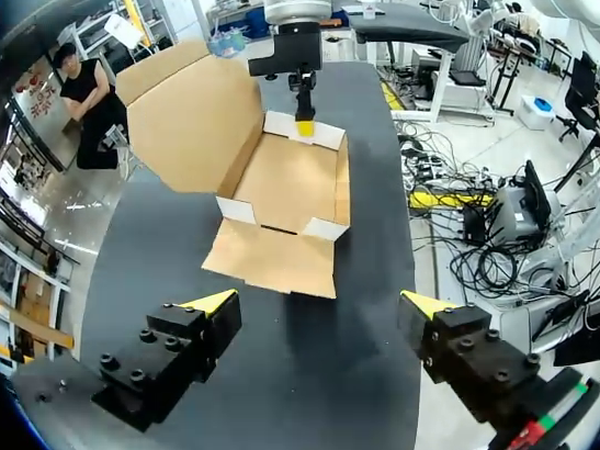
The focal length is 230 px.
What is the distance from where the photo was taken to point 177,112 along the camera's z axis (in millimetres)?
195

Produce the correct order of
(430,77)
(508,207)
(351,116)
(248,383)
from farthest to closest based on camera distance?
(430,77) → (508,207) → (351,116) → (248,383)

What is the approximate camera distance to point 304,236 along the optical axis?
0.276 m

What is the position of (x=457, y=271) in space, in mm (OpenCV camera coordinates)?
(691, 219, 839)

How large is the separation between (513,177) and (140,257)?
74.33 inches

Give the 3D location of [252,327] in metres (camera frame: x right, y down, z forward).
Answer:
(-0.066, 0.139, 0.289)

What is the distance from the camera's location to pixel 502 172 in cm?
111.6

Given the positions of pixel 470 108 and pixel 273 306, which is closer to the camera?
pixel 273 306

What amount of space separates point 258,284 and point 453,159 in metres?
1.548

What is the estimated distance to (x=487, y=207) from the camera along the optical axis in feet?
2.917

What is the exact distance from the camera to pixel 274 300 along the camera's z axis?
30.3cm

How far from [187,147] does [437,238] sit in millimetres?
1077

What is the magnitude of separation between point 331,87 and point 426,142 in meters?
1.154

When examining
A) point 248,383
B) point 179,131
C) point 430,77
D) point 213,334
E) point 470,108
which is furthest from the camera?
point 430,77

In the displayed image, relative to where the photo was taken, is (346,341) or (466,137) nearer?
(346,341)

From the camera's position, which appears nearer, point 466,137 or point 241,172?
point 241,172

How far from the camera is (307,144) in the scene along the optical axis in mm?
380

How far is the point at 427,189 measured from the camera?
1.132 meters

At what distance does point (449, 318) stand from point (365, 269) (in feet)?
0.763

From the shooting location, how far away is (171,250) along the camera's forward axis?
374 millimetres

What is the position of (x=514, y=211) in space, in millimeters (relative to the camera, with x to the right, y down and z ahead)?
(913, -42, 671)

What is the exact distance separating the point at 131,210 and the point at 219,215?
11.17 inches

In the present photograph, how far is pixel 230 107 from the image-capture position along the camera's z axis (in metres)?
0.269
